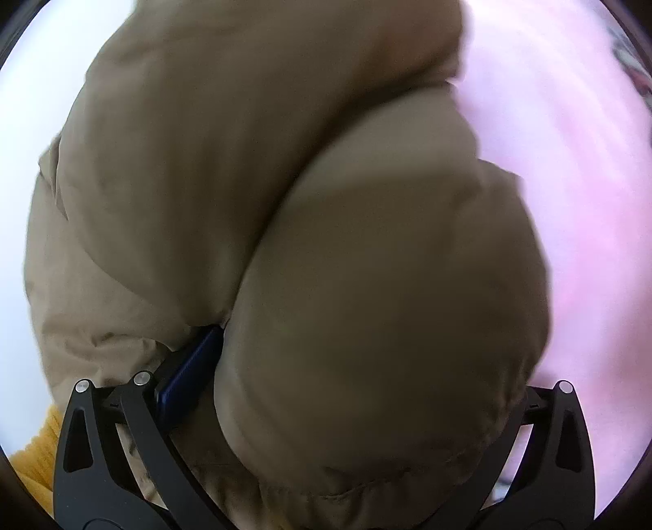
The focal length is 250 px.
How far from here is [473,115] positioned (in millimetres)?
101

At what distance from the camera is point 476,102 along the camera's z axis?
9.8 cm

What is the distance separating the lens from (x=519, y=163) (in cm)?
8.6

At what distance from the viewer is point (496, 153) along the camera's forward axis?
0.09 meters
